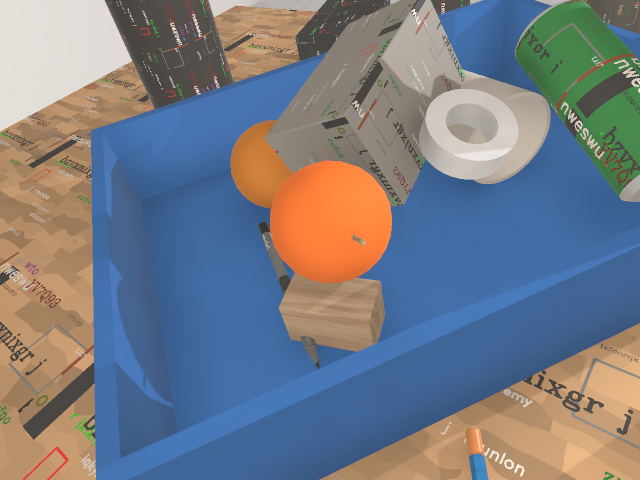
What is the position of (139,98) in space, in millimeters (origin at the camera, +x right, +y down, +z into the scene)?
(-233, -183, 598)

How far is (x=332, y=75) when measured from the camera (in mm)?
300

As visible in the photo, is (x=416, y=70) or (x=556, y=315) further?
(x=416, y=70)

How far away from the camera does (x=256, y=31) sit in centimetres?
70.5

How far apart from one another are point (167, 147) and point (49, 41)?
110.61 inches

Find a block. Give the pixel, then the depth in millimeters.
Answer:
(334, 312), 252 millimeters

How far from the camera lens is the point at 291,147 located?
29.1cm

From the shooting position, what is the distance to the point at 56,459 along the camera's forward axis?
256 millimetres

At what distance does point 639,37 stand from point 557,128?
0.083 m

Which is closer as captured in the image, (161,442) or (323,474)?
(161,442)

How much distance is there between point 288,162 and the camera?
0.305 metres

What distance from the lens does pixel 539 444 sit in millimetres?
219

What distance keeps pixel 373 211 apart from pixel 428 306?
0.085 metres

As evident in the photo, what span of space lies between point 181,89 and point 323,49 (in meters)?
0.154

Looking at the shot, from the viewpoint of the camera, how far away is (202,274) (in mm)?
338

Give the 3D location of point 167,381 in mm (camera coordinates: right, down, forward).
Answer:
(-90, 83, 273)

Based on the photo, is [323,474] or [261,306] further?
[261,306]

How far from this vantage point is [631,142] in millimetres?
263
